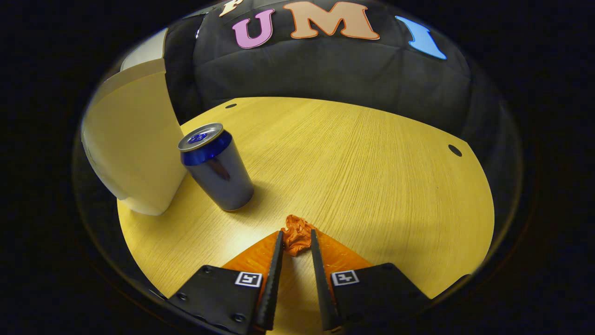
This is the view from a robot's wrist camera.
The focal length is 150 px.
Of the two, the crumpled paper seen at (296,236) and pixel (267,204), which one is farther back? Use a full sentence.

Of the crumpled paper seen at (296,236) and pixel (267,204), the one sitting further away is pixel (267,204).

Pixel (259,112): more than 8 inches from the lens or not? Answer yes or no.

Yes.

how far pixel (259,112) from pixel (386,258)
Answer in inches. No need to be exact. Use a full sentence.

Measured in 3D, the distance from pixel (259,112) to pixel (386,258) is 21 inches.

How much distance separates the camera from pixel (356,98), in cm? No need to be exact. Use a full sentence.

In this image, the depth of pixel (356,98) is roughly 49 centimetres.

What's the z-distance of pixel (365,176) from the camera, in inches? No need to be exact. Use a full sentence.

Pixel (365,176) lies at roughly 9 inches from the camera.

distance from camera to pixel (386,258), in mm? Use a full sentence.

The distance between the lens and pixel (386,258) is 130 millimetres.

